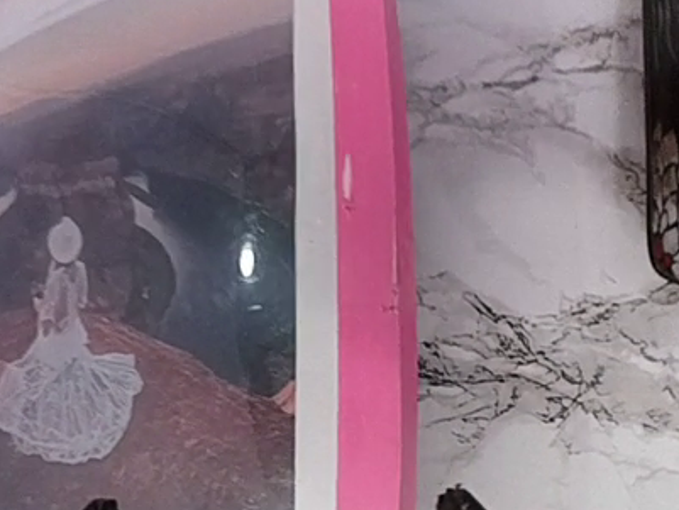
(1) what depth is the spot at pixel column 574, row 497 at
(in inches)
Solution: 9.9 inches
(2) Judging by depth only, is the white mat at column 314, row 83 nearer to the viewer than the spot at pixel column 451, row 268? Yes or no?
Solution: yes
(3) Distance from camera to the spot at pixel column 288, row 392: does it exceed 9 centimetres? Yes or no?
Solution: yes
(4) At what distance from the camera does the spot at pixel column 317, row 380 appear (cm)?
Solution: 18.4 centimetres
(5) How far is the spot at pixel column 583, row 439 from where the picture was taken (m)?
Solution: 0.255 metres
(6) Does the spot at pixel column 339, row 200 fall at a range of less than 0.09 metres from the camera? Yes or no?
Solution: no
